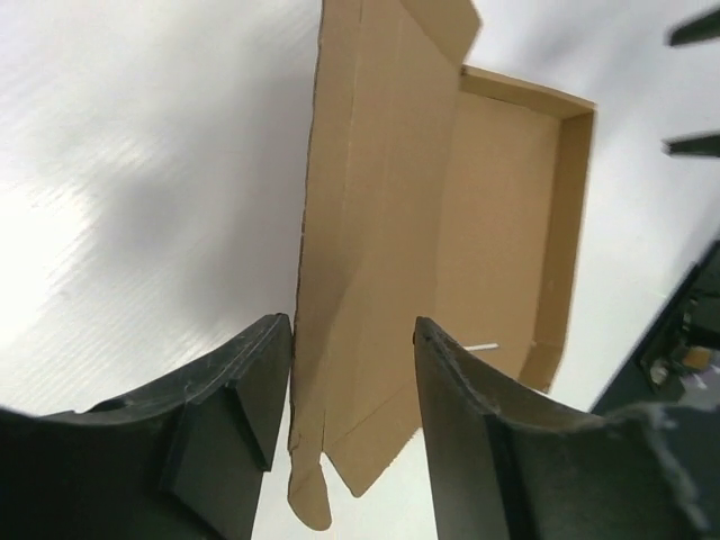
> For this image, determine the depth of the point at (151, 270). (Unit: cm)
23.5
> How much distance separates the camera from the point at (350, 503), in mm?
326
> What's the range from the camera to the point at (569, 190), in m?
0.363
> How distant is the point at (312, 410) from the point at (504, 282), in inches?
9.6
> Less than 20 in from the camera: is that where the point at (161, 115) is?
Yep
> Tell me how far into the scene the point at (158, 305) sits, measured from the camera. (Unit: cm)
23.9
